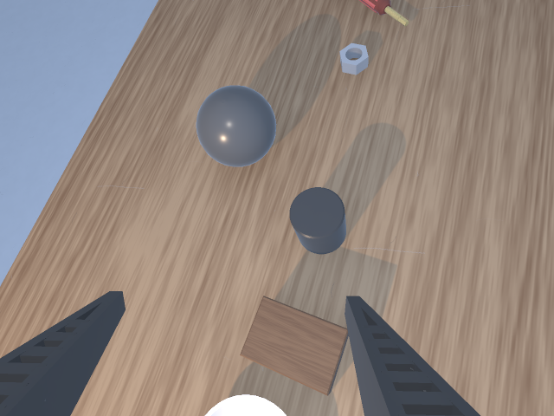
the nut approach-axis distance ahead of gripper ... 0.312 m
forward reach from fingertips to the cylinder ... 0.155 m
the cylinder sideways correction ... Right: 0.041 m
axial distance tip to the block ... 0.108 m
